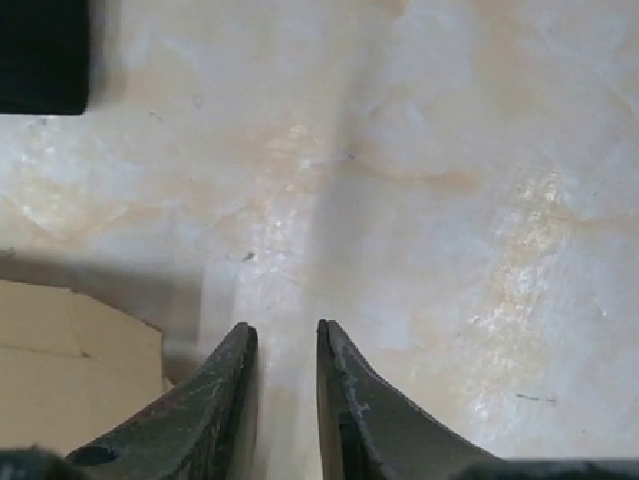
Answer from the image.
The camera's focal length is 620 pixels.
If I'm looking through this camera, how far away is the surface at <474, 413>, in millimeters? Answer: 209 mm
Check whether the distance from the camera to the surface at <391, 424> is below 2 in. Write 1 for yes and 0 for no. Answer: 0
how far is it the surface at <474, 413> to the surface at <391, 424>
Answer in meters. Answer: 0.134 m
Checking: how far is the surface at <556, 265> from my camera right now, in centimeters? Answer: 19.1 cm
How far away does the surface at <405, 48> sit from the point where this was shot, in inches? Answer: 7.0 in
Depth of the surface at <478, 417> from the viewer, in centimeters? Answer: 20.9 cm
